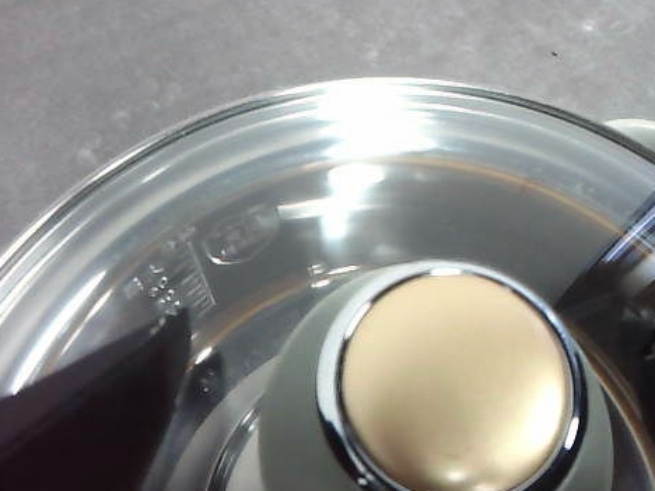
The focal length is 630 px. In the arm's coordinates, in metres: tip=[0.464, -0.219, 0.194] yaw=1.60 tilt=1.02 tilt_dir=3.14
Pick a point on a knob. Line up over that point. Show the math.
Knob: at (452, 386)
Where the gripper would land: (406, 326)
Gap right in the picture: about 0.006 m
Gap up in the picture: about -0.019 m
Picture right, in the arm's axes = (cos(yaw), sin(yaw)) = (cos(1.60), sin(1.60)) = (-0.029, 1.000)
Picture up, in the arm's axes = (-sin(yaw), cos(yaw)) = (-1.000, -0.029)
Move = gap right * picture right + gap up * picture up = 0.006 * (-0.029, 1.000) + (-0.019) * (-1.000, -0.029) = (0.019, 0.007) m
New position = tip + move = (0.464, -0.219) + (0.019, 0.007) = (0.483, -0.212) m
Length of the move = sqrt(0.019^2 + 0.007^2) = 0.02025 m
Lined up before the move (within 0.02 m)? 0.02025 >= 0.02, so no
